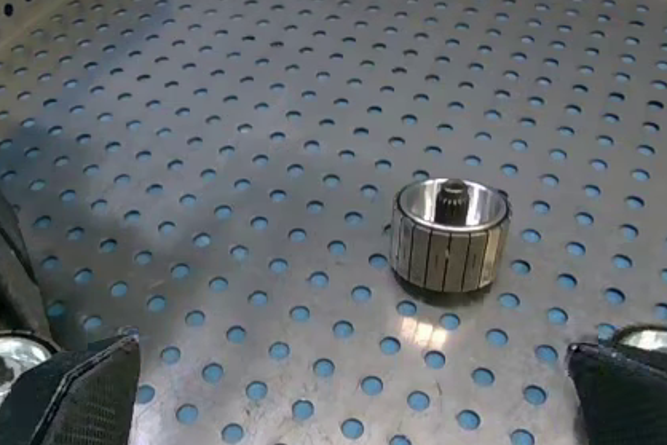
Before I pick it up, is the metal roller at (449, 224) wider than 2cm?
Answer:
yep
